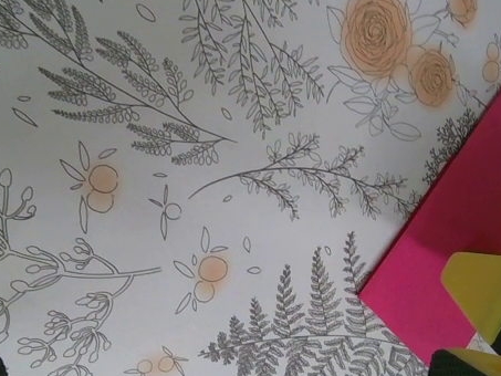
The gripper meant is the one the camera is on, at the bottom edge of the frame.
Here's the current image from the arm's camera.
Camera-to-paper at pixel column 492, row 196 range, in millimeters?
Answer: 236 millimeters
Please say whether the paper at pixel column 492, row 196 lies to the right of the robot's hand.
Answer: yep
